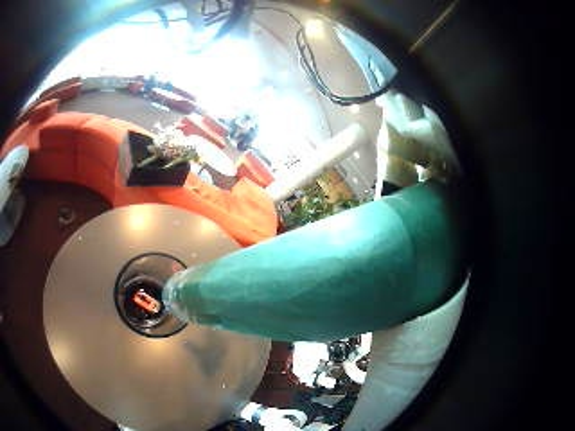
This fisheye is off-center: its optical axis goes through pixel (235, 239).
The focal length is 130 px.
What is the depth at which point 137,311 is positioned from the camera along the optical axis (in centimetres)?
23.7

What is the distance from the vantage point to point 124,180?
0.529 m

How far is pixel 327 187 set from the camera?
5.068 meters

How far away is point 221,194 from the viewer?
155.0 centimetres

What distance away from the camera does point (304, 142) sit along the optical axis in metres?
4.481

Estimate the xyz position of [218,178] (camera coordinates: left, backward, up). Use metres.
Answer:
(0.325, -2.729, 1.304)

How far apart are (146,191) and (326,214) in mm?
2404

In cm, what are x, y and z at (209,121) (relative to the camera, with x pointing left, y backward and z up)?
(58.5, -256.8, 287.9)

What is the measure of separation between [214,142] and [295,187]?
214.4cm

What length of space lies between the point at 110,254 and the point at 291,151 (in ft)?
21.636

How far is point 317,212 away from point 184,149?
7.108ft

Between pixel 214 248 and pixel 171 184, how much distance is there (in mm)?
510

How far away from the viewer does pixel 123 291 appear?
8.96 inches

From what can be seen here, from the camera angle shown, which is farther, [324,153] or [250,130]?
[250,130]

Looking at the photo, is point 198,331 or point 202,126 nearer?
point 198,331

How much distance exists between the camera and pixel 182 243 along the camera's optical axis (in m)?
0.502

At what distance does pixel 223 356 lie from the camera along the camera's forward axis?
1.255ft

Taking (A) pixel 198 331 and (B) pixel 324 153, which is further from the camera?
(B) pixel 324 153

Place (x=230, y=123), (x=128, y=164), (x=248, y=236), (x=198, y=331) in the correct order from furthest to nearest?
(x=230, y=123)
(x=248, y=236)
(x=128, y=164)
(x=198, y=331)

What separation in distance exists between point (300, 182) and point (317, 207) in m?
1.043

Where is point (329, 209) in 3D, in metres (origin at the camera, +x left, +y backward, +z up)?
(-1.594, -1.905, 0.499)

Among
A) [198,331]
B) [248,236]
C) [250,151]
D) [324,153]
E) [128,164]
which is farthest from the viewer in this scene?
[250,151]

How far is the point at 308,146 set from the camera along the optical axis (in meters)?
4.528
